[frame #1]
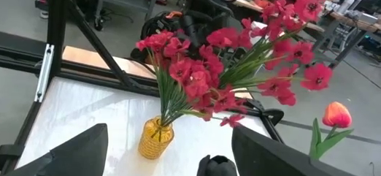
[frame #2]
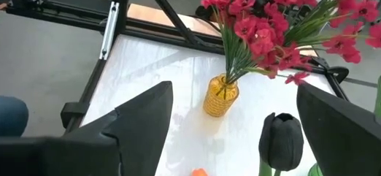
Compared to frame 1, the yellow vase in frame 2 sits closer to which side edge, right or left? Right.
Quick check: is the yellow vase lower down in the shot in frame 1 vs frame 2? Yes.
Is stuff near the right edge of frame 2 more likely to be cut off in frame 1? No.
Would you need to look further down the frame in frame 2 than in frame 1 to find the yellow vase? No.
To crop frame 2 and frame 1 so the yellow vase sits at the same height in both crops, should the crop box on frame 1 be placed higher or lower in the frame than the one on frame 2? Lower.
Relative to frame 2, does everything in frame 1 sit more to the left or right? Left.
